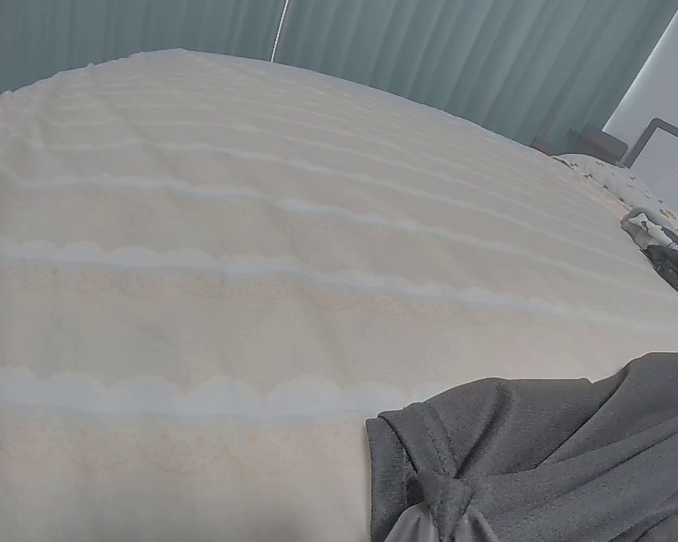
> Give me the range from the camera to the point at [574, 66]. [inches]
51.8 in.
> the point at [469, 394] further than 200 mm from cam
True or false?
False.
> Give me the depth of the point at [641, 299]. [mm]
292 mm.
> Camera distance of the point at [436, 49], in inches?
51.2 in.
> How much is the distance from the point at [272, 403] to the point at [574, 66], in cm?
204.1 cm.
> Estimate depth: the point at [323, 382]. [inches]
4.9 in.
